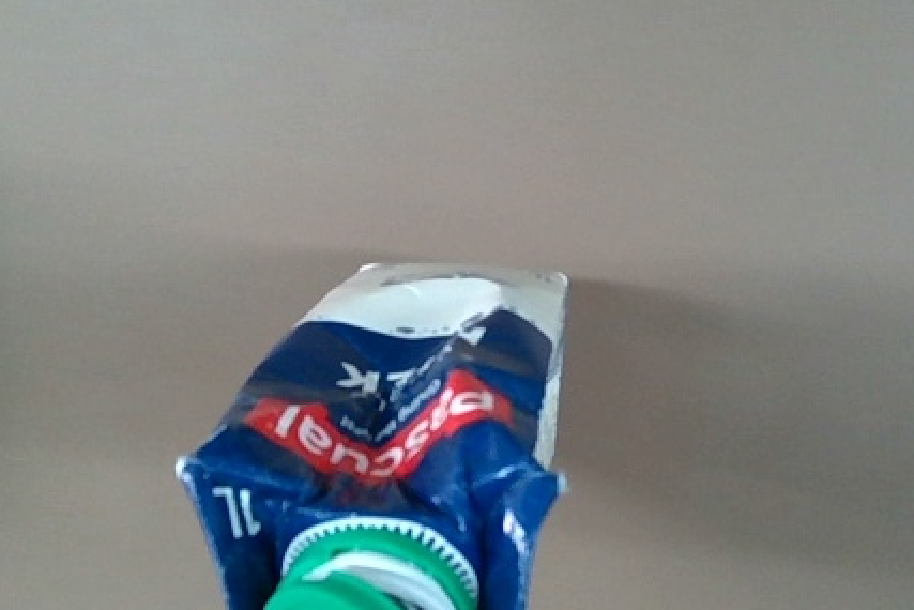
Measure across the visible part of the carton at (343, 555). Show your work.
Real size ≈ 4.6 cm
Endpoints: (213, 553), (532, 560)
Apparent size = √((532 - 213)² + (560 - 553)²) = 319 px
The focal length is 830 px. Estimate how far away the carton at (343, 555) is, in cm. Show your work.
Distance = focal length · real size / apparent size = 830 · 4.6 / 319 = 12.0 cm
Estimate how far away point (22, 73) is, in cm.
37.9
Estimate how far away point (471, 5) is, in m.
0.34
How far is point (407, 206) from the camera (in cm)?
37.0
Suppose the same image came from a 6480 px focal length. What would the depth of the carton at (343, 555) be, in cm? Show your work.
Distance = focal length · real size / apparent size = 6480 · 4.6 / 319 = 93.4 cm
